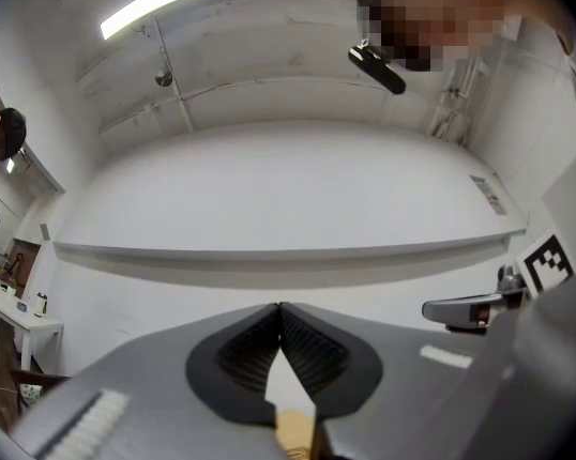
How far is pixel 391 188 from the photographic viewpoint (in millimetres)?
996

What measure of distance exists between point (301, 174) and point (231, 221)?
55.5 centimetres

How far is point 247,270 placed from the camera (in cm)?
84.9

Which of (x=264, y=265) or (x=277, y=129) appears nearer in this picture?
(x=264, y=265)

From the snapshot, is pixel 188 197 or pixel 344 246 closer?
pixel 344 246

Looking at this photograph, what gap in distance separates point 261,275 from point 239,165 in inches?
32.06

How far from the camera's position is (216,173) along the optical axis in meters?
1.07

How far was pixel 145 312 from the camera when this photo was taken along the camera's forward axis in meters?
0.67

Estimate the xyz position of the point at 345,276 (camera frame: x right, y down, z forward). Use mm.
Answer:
(310, 251, 837)

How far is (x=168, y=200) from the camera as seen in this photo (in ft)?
3.05

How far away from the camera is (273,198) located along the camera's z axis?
92.7cm

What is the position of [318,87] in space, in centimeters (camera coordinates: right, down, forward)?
(33.6, -143.5, 129.9)

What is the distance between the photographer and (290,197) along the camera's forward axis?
930 millimetres

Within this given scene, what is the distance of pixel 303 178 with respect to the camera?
1.03m

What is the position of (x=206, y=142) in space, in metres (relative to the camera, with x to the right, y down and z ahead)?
(-0.805, -0.877, 1.365)

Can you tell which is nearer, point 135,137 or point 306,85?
point 306,85

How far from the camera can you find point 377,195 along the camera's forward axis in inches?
37.65

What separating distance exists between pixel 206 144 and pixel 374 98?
1.84 meters

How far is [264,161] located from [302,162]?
279 mm

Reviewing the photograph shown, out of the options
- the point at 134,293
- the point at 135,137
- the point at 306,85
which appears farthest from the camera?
the point at 135,137

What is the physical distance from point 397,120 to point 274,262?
2187 millimetres

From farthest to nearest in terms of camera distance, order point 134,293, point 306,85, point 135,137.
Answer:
1. point 135,137
2. point 306,85
3. point 134,293

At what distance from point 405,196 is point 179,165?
1.78 meters
